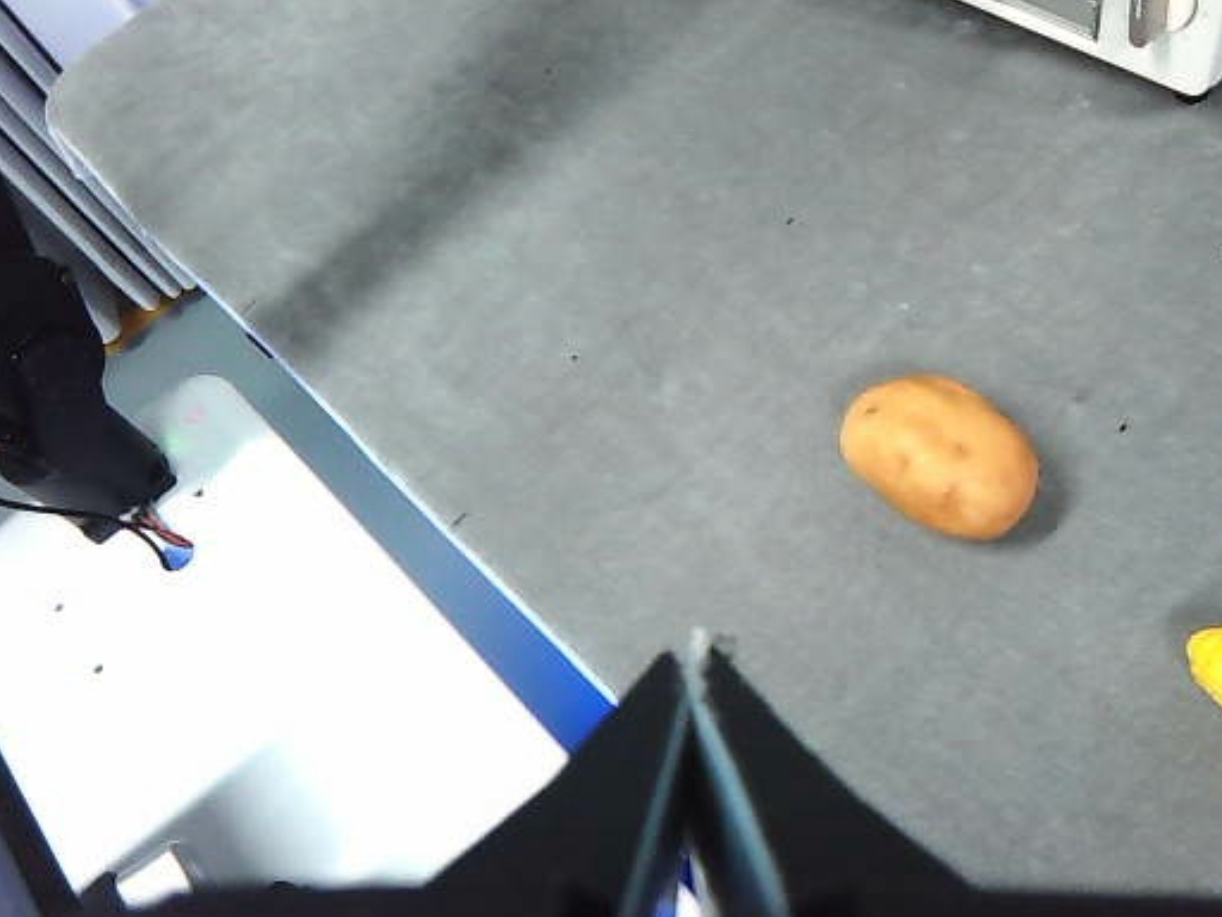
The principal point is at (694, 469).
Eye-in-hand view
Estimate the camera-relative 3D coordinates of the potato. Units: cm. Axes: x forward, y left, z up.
(46.5, -9.9, 1.4)
